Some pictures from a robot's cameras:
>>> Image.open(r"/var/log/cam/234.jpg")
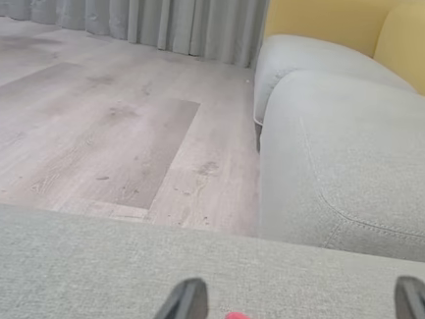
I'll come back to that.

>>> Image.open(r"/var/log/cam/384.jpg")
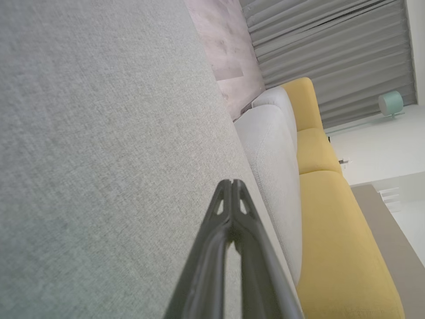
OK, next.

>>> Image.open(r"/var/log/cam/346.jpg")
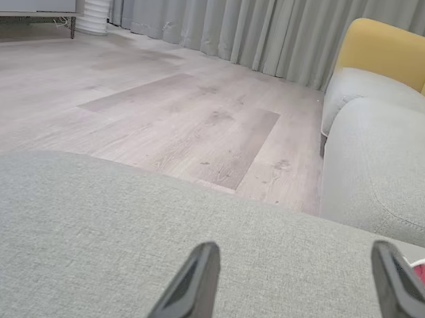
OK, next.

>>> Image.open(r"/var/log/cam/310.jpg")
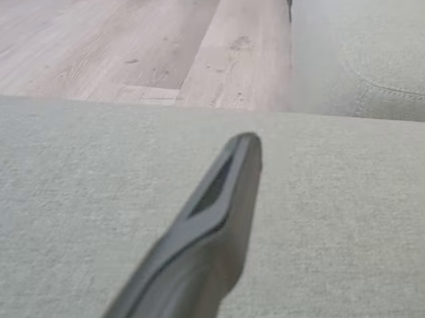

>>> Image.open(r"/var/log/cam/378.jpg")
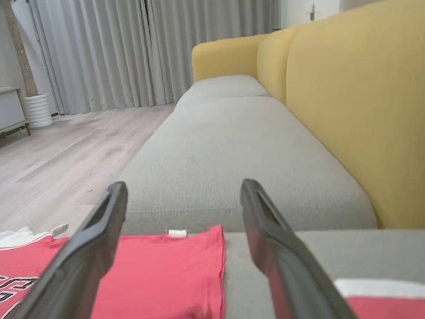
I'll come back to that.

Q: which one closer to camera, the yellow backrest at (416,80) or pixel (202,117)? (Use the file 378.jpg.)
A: the yellow backrest at (416,80)
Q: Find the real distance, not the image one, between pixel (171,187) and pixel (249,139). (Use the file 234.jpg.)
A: 0.64 m
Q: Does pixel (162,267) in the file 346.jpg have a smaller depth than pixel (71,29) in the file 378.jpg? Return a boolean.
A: true
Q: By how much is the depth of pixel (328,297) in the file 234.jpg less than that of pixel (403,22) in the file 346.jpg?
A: 2.96 m
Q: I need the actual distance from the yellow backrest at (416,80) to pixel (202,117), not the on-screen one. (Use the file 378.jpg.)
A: 0.73 m
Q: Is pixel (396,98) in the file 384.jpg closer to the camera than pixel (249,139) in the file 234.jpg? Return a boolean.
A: false
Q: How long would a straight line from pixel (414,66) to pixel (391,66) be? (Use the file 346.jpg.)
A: 0.15 m
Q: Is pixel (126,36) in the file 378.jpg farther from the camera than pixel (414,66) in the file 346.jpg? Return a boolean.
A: true
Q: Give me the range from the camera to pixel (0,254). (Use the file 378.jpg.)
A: 0.37 m
